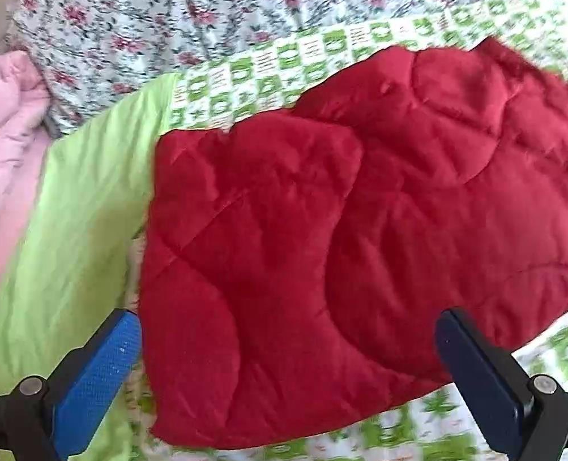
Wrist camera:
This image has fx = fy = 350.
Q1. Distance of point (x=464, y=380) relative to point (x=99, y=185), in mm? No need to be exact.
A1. 581 mm

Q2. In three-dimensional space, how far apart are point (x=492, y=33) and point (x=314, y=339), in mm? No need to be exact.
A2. 561 mm

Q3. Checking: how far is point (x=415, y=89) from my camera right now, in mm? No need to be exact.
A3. 286 mm

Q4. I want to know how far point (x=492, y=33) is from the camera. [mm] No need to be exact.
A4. 435 mm

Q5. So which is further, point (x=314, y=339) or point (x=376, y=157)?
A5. point (x=376, y=157)

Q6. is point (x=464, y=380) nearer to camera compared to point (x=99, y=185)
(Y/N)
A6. Y

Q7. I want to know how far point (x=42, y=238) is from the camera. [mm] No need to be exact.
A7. 486 mm

